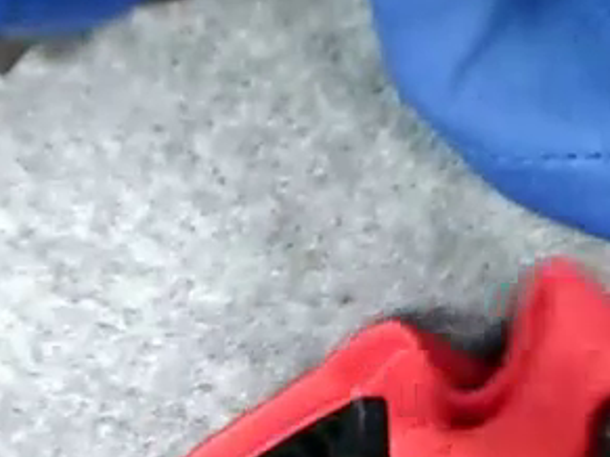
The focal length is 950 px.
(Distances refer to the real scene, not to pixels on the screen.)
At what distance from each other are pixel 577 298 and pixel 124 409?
0.234 ft

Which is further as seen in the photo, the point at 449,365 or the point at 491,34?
the point at 449,365

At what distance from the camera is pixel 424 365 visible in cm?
12.2

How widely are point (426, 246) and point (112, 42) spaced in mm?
47

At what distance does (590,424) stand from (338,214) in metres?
0.043

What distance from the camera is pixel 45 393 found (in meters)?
0.149

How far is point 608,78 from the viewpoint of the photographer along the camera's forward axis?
0.105 meters

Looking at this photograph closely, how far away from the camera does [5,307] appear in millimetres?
143

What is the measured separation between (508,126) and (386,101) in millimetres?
21

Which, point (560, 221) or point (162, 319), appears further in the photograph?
point (162, 319)

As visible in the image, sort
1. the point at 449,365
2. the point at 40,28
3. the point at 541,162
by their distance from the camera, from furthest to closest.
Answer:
1. the point at 449,365
2. the point at 541,162
3. the point at 40,28

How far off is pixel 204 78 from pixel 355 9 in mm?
21

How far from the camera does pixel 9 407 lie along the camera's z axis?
0.152 meters

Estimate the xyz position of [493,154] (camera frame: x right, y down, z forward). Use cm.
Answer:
(2.1, -0.8, 10.5)

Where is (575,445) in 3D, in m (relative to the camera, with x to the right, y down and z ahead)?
(0.036, 0.029, 0.122)

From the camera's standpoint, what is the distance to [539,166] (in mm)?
107

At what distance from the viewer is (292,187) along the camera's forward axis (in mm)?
126

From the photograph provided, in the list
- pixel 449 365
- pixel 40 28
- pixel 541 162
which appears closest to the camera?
pixel 40 28

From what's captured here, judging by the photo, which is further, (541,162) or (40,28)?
(541,162)

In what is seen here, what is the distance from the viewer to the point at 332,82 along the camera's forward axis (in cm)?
11.8

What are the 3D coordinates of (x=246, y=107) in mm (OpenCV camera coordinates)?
(-7, -15, 122)

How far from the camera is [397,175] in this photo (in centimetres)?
12.2

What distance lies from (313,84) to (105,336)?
0.051m
